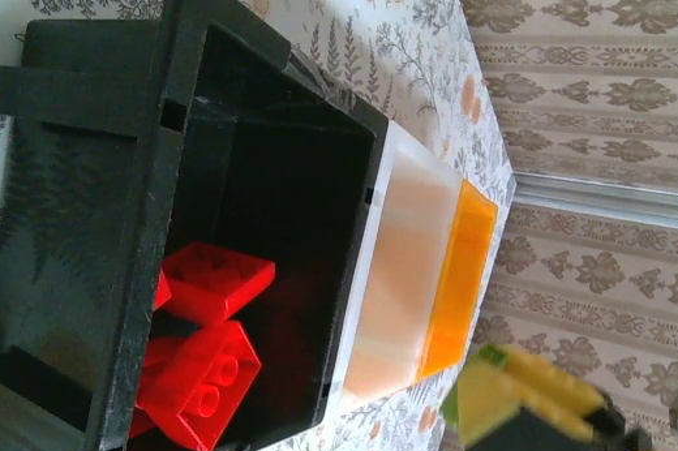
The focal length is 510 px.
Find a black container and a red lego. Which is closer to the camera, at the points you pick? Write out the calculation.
Black container: pixel (180, 129), depth ≈ 12.5 cm
Red lego: pixel (213, 279), depth ≈ 21.3 cm
Compare the depths: 12.5 < 21.3
Closer: black container
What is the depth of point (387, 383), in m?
0.342
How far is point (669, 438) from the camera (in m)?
0.731
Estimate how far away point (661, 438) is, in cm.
73.6
